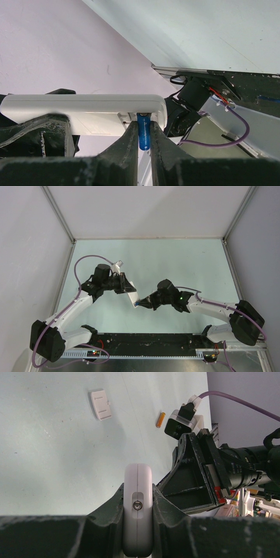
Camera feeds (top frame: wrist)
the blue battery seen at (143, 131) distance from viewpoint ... 0.131 m
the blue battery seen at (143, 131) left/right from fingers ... 0.001 m to the left
